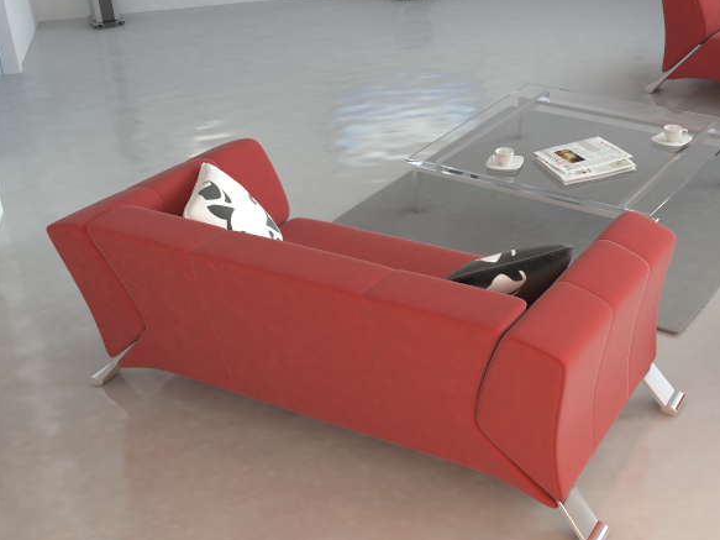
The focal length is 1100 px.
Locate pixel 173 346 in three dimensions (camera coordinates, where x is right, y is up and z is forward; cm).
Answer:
(-60, -25, 361)

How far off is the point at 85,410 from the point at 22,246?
55.0 inches

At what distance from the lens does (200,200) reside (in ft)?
11.8

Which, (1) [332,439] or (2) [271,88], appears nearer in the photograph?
(1) [332,439]

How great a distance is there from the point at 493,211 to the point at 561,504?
82.4 inches

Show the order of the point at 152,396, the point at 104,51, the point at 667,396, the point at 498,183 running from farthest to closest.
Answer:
the point at 104,51, the point at 498,183, the point at 152,396, the point at 667,396

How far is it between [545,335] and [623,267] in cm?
48

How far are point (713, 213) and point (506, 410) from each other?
2.30m

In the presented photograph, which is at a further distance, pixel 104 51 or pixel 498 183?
pixel 104 51

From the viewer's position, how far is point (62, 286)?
4.65 meters

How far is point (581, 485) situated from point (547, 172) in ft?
5.52

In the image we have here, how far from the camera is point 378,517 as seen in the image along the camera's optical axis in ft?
10.7

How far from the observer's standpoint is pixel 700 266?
14.4ft

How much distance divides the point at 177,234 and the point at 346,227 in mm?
873

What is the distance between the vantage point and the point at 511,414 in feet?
9.55

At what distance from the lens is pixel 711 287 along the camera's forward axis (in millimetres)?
4236

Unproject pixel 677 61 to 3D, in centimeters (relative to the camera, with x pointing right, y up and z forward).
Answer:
(175, 115, 593)

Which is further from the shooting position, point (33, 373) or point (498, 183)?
point (498, 183)

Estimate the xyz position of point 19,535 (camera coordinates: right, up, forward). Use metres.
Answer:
(-1.01, -0.79, 3.33)

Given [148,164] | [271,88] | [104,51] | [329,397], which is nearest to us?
[329,397]

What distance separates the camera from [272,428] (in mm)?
3681

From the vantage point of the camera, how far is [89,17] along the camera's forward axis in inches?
316

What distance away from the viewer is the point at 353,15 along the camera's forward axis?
784cm
